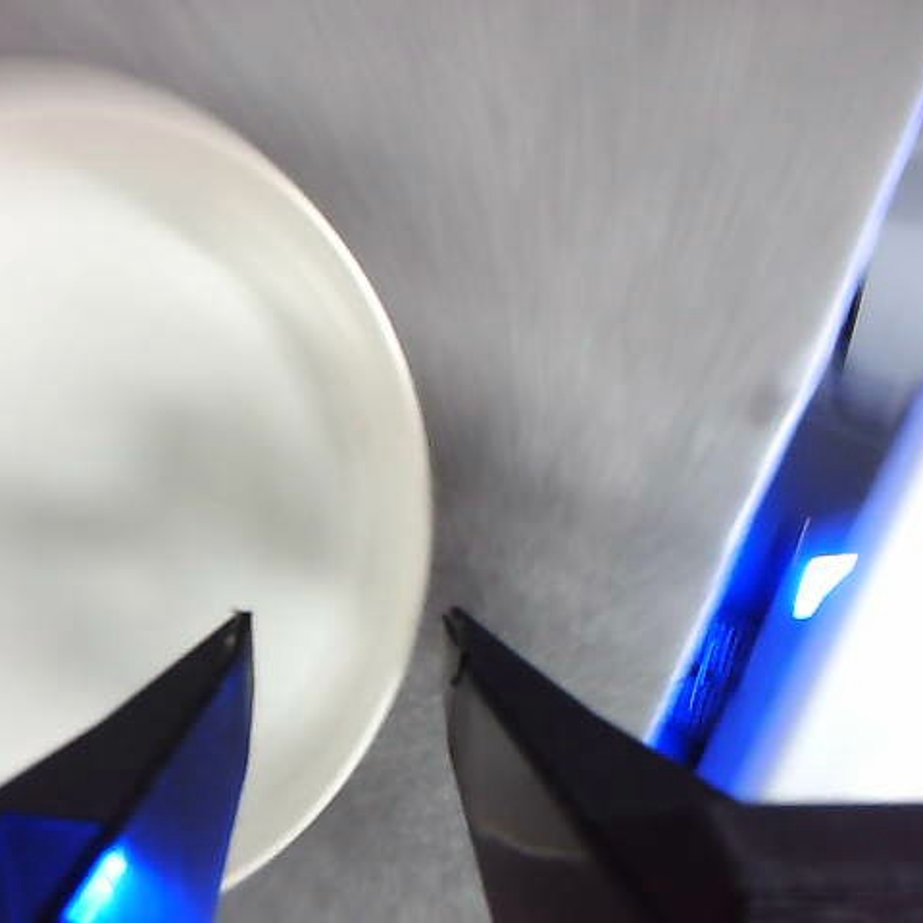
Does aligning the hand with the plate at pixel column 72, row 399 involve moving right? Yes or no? no
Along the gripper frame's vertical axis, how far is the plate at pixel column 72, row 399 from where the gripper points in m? That's 0.004m up, gripper frame.
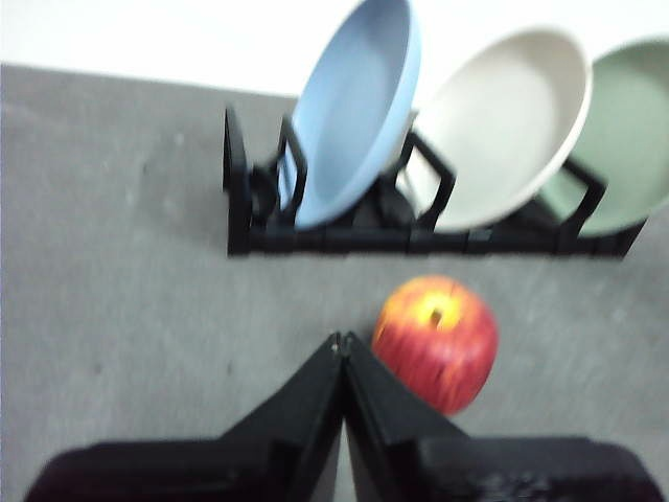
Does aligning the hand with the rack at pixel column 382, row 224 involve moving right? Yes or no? yes
